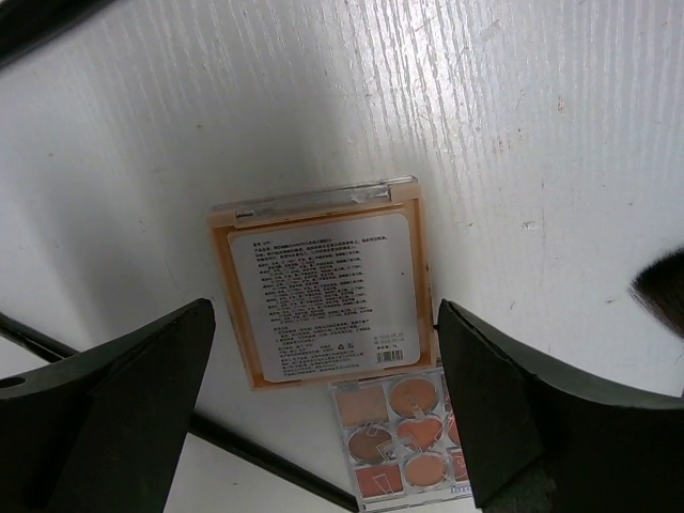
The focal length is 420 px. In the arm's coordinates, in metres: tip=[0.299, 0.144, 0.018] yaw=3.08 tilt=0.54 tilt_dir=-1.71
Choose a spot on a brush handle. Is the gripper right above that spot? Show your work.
Brush handle: at (267, 460)
Going straight down, the gripper lands at: (324, 309)
Offset right in the picture ≈ -0.026 m
Offset up in the picture ≈ -0.080 m
Picture right, in the arm's axes = (cos(yaw), sin(yaw)) = (cos(3.08), sin(3.08)) = (-0.998, 0.062)
Picture up, in the arm's axes = (-sin(yaw), cos(yaw)) = (-0.062, -0.998)
Move = offset right · picture right + offset up · picture up = -0.026 · (-0.998, 0.062) + (-0.080) · (-0.062, -0.998) = (0.031, 0.078) m
Goal = tip + move = (0.299, 0.144) + (0.031, 0.078) = (0.330, 0.222) m
Length of the move = √(0.031² + 0.078²) = 0.084 m
Lined up (within 0.02 m)? 0.084 ≥ 0.02, so no
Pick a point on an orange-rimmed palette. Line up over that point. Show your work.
Orange-rimmed palette: at (324, 283)
Going straight down, the gripper lands at: (324, 309)
Offset right in the picture ≈ -0.001 m
Offset up in the picture ≈ 0.010 m
Picture right, in the arm's axes = (cos(yaw), sin(yaw)) = (cos(3.08), sin(3.08)) = (-0.998, 0.062)
Picture up, in the arm's axes = (-sin(yaw), cos(yaw)) = (-0.062, -0.998)
Move = offset right · picture right + offset up · picture up = -0.001 · (-0.998, 0.062) + 0.010 · (-0.062, -0.998) = (0.000, -0.010) m
Goal = tip + move = (0.299, 0.144) + (0.000, -0.010) = (0.299, 0.134) m
Length of the move = √(0.000² + (-0.010)²) = 0.010 m
Already lined up (within 0.02 m)? 0.010 < 0.02, so yes
